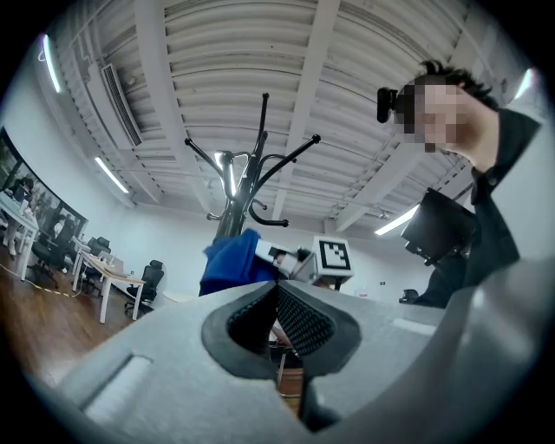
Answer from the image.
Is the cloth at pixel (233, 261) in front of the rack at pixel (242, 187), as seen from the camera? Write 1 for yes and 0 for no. 1
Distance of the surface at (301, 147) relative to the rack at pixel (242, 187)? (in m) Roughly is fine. Estimated: 0.17m.
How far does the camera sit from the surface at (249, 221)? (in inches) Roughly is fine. About 124in.
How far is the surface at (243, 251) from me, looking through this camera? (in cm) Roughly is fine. I'd estimate 20cm.
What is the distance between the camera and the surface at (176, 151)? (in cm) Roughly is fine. Approximately 162cm.
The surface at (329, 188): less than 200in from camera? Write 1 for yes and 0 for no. 1
